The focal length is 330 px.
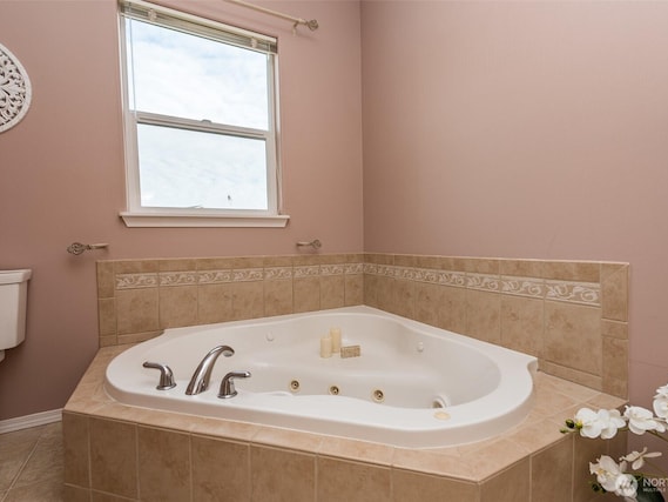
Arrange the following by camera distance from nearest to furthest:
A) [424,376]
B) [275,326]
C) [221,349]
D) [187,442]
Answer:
1. [187,442]
2. [221,349]
3. [424,376]
4. [275,326]

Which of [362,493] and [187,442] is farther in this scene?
[187,442]

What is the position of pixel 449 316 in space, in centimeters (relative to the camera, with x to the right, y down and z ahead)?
(62, 35, 172)

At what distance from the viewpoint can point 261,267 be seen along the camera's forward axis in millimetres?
2084

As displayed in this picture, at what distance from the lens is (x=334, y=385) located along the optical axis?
1.69 m

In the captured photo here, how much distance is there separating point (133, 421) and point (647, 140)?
180 cm

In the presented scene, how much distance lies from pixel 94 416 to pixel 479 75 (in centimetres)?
200

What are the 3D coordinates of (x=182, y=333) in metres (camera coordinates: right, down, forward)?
(-0.81, 0.44, 1.80)

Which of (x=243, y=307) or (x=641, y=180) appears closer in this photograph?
(x=641, y=180)

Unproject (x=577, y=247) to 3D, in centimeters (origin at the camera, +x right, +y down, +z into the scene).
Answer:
(91, -1, 119)

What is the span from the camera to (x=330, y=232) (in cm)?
230

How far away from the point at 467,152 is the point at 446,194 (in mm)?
234

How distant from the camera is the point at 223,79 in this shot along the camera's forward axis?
2.04m

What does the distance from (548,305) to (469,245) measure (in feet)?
1.49

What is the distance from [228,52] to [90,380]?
6.20 ft

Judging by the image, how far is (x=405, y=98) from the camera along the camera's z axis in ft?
6.40

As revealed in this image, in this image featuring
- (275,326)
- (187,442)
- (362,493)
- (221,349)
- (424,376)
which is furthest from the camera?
(275,326)

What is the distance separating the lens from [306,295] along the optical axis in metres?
2.22

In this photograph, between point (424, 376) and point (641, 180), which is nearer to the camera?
point (641, 180)

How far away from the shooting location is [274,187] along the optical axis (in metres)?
2.16

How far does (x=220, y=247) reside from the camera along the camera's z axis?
2000 millimetres

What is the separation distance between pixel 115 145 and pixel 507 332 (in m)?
2.15

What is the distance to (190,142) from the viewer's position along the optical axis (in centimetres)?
197
